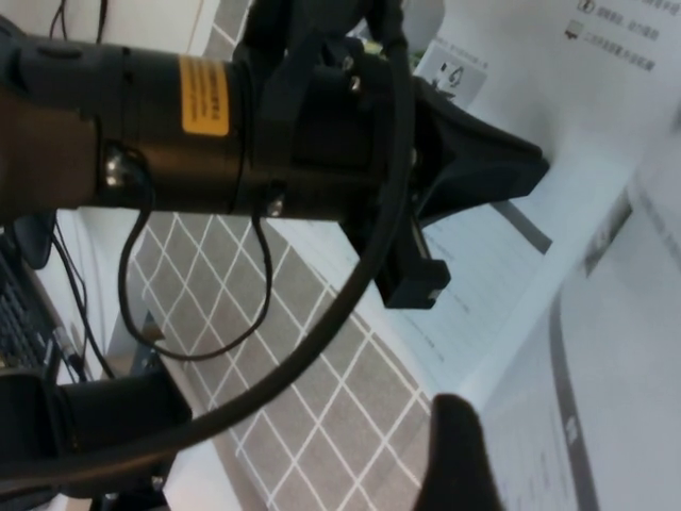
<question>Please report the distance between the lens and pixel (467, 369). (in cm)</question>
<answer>32.7 cm</answer>
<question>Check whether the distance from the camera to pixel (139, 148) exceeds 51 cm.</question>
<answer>Nope</answer>
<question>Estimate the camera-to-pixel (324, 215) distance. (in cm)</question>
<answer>24.0 cm</answer>
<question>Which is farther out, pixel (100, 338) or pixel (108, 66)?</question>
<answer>Pixel (100, 338)</answer>
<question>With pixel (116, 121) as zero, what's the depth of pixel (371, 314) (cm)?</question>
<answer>18.6 cm</answer>
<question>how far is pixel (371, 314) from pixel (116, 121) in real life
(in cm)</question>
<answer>21.9 cm</answer>
